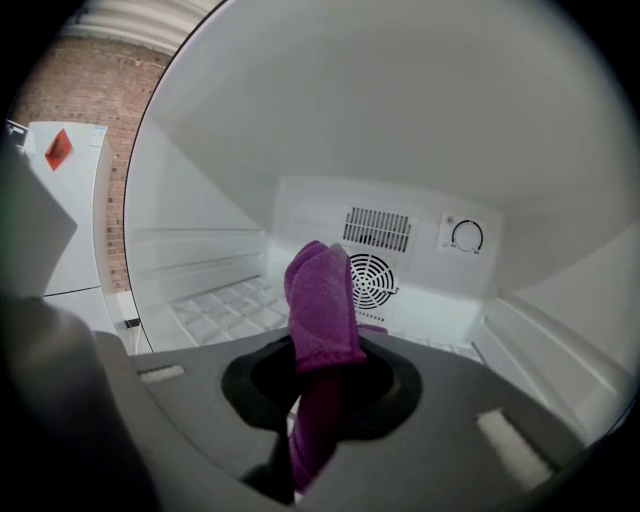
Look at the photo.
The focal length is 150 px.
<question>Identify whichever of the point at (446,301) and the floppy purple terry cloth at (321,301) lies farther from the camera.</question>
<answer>The point at (446,301)</answer>
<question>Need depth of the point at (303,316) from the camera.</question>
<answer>88 millimetres</answer>
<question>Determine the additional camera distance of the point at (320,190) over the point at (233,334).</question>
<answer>92 millimetres</answer>
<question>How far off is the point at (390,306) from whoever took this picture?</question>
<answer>183 millimetres</answer>
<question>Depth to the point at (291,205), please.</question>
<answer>235 millimetres</answer>
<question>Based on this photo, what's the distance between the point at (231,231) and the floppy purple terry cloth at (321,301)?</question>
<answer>169 millimetres</answer>
